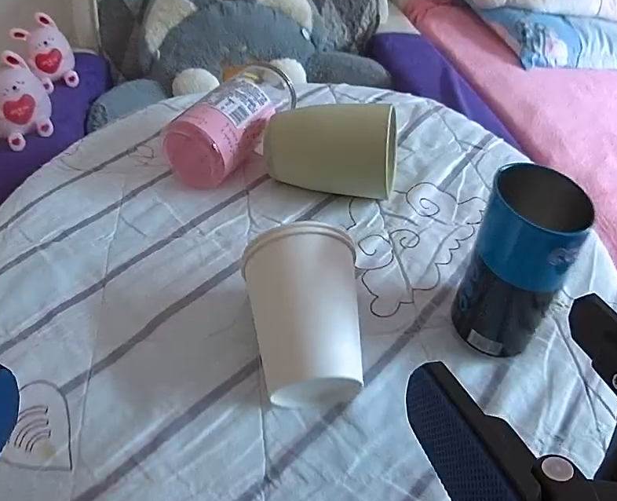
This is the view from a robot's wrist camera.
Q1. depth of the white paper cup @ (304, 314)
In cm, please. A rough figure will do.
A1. approx. 27 cm

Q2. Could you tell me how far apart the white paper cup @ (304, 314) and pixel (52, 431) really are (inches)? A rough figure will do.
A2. approx. 7 in

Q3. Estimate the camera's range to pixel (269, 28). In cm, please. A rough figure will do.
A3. approx. 93 cm

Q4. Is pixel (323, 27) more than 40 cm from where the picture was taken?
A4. yes

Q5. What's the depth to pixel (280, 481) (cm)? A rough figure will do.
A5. approx. 25 cm

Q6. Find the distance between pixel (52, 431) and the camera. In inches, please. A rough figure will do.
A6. approx. 10 in

